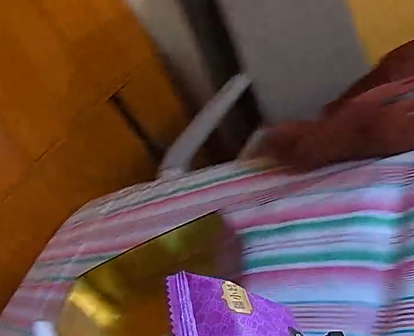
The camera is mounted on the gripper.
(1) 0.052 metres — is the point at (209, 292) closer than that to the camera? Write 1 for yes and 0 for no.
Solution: 0
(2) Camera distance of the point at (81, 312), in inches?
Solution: 15.6 inches
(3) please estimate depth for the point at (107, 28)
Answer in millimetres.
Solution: 1326 millimetres
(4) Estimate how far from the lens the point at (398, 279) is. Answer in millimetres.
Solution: 258 millimetres
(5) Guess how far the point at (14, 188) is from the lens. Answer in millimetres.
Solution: 976 millimetres
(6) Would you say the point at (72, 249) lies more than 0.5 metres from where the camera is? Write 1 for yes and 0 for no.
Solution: 1
